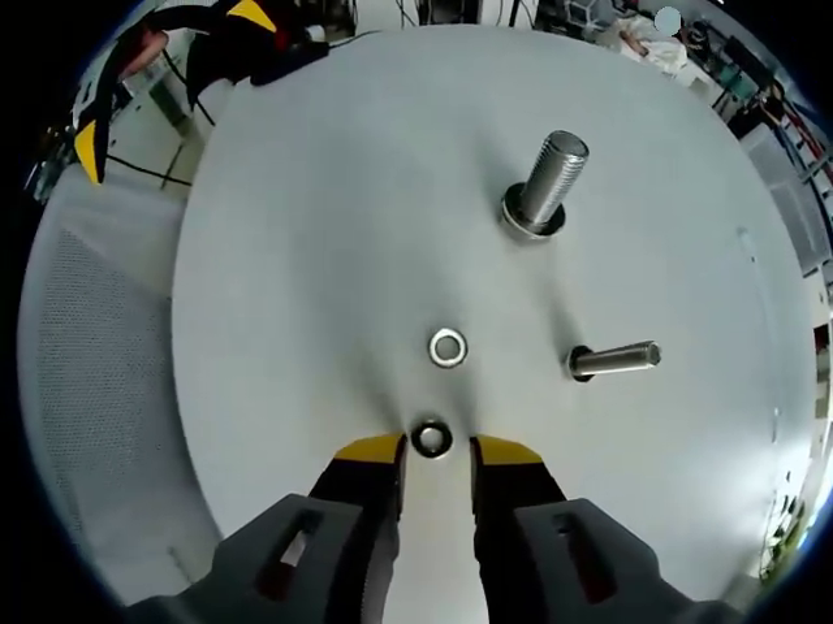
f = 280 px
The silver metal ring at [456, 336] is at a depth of 13.3 cm.
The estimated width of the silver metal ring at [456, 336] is 1.8 cm.
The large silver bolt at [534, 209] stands 6.7 cm high.
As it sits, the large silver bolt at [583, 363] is 6.2 cm tall.
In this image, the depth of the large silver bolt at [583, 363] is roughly 11.3 cm.
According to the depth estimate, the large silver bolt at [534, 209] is 12.0 cm from the camera.
